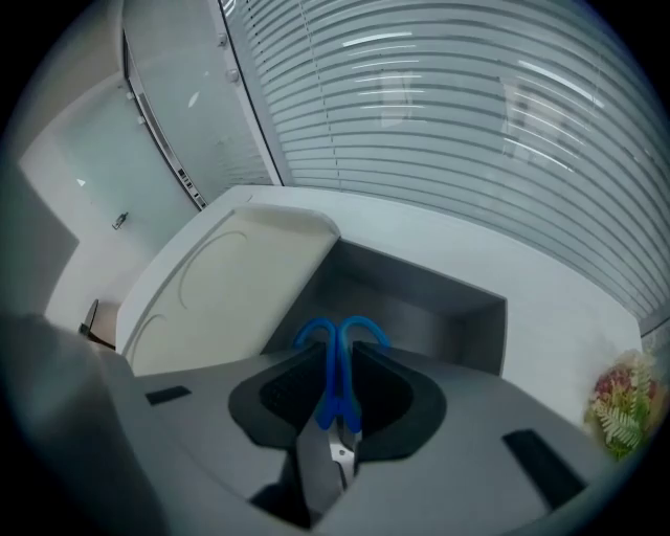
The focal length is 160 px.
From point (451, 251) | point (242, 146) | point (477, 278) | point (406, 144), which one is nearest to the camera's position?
point (477, 278)

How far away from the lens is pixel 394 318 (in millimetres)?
159

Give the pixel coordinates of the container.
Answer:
[419, 309]

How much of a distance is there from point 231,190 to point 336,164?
368mm

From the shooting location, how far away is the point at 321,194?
0.873ft

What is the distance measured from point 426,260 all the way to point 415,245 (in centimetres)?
2.2

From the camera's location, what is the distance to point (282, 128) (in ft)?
0.841

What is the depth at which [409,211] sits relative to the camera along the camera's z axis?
19.7 centimetres

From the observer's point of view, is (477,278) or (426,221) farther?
(426,221)

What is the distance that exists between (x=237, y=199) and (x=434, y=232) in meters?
0.439

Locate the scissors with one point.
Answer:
(333, 382)

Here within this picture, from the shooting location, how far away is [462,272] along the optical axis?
134 millimetres

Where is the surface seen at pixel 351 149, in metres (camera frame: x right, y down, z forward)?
(0.025, -0.196, 0.230)

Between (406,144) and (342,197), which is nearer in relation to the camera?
(406,144)

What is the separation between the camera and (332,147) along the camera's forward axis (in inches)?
9.58

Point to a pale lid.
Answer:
(226, 282)

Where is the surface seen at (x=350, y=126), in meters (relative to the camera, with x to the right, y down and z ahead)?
(0.022, -0.218, 0.199)

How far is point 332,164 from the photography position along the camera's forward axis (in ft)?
0.897

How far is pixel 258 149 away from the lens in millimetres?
316
